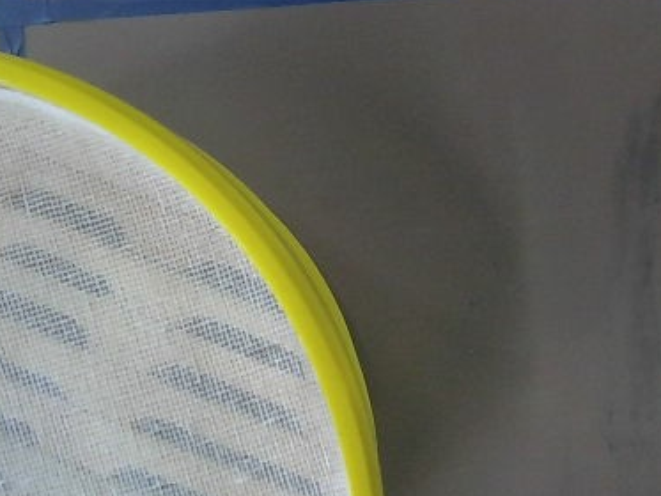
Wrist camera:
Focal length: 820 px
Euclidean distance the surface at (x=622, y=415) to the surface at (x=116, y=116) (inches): 7.9
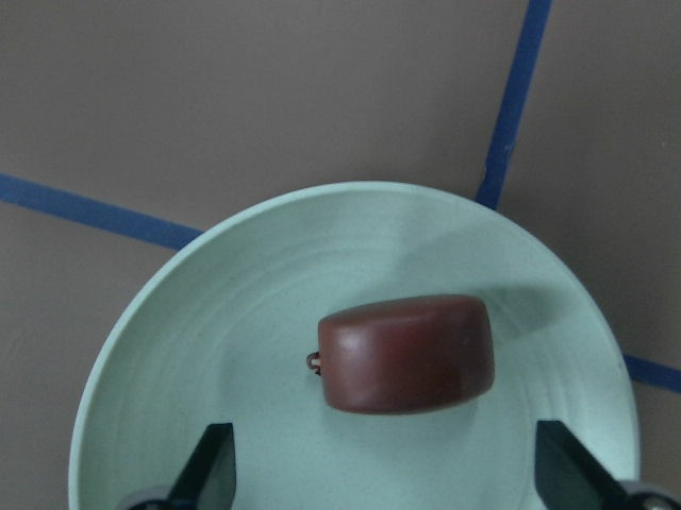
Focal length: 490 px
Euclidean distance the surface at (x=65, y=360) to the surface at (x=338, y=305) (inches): 4.0
